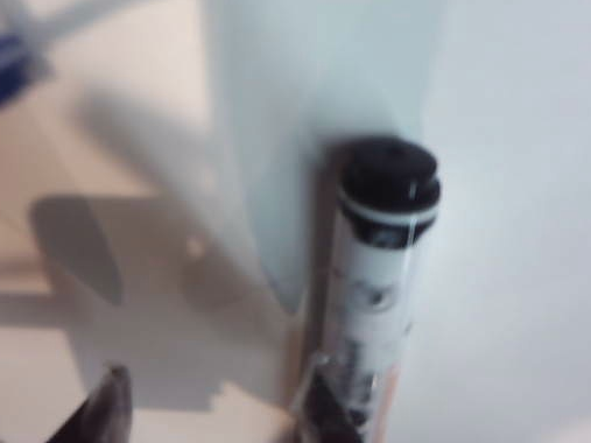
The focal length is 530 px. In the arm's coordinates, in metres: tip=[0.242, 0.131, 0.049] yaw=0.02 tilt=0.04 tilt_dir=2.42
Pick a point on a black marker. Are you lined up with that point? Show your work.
Black marker: pixel (382, 244)
Spot straight below the gripper: (228, 301)
Error right in the image ≈ 0.027 m
Error up in the image ≈ 0.027 m
Image right, in the arm's axes = (cos(yaw), sin(yaw)) = (cos(0.02), sin(0.02)) = (1.000, 0.020)
Image up, in the arm's axes = (-sin(yaw), cos(yaw)) = (-0.020, 1.000)
Move = error right · image right + error up · image up = 0.027 · (1.000, 0.020) + 0.027 · (-0.020, 1.000) = (0.026, 0.028) m
New position = tip + move = (0.242, 0.131) + (0.026, 0.028) = (0.268, 0.159) m
Distance to move = √(0.026² + 0.028²) = 0.038 m
Lined up (within 0.02 m)? 0.038 ≥ 0.02, so no
